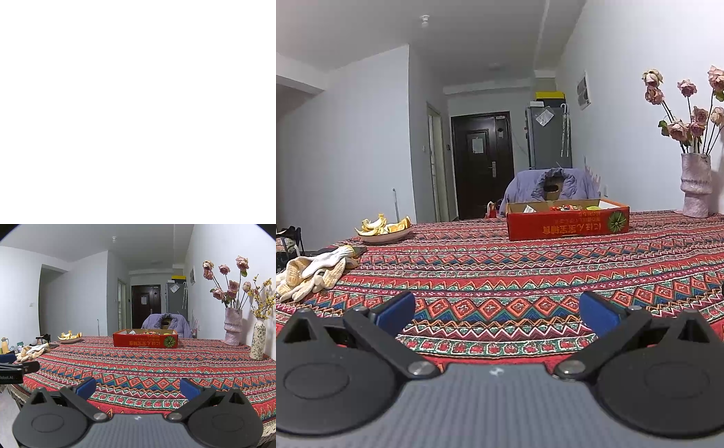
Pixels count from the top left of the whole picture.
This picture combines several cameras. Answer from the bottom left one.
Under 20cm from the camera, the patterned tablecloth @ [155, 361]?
No
